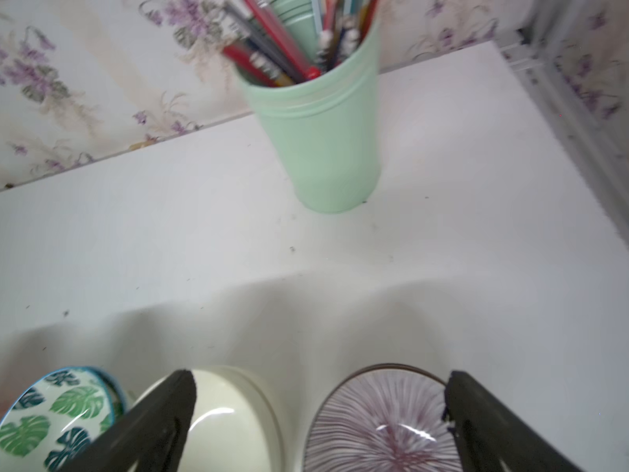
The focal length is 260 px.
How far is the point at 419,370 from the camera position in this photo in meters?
0.162

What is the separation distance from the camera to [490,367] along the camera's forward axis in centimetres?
21.7

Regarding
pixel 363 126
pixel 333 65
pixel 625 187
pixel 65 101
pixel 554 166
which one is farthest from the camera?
pixel 65 101

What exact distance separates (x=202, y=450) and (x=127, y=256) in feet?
0.802

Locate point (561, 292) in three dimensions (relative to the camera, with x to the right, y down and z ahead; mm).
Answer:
(211, 45, 226)

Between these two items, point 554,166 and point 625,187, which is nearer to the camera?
point 554,166

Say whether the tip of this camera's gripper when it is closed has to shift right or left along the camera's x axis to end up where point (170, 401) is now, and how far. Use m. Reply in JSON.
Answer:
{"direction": "left", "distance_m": 0.045}

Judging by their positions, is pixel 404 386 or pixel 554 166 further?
pixel 554 166

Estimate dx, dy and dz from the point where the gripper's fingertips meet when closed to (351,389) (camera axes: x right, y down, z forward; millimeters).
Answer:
(24, 44, 79)

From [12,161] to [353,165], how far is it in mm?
586

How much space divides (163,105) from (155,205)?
14.9 cm

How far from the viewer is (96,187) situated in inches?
15.88

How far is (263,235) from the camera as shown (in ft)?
1.014

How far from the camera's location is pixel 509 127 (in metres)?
0.293

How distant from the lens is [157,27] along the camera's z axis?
1.032 ft

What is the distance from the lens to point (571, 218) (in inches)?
9.65

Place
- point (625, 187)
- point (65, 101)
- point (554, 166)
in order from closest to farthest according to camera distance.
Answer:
point (554, 166), point (625, 187), point (65, 101)

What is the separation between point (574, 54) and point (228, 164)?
47.3 centimetres

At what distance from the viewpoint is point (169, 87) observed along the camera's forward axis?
375 mm

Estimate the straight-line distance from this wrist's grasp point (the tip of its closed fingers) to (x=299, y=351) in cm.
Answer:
16.7

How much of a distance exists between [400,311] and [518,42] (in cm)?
39.1

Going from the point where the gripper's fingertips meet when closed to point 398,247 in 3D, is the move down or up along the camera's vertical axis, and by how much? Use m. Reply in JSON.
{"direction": "up", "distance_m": 0.039}

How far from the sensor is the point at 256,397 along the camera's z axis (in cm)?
17.5

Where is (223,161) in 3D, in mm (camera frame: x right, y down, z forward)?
(-127, -97, 367)

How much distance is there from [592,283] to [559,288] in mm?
26

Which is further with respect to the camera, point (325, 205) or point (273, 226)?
point (273, 226)

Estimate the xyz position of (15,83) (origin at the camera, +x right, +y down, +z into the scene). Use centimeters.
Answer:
(-39.8, -18.9, 34.8)
